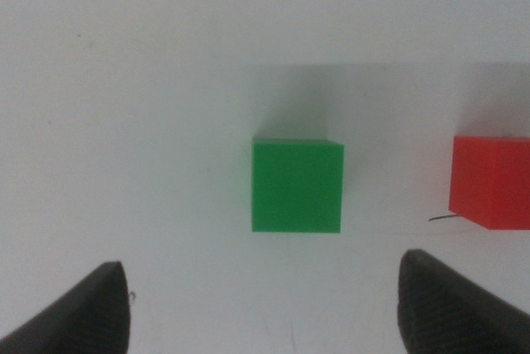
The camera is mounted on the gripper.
Would taping a card over the right half of the image leave the red cube near (509, 170) mostly uncovered? Answer: no
After rotating the photo 90 degrees counterclockwise, is the red cube near (509, 170) lower or higher than the green cube near (297, 165)? Answer: higher
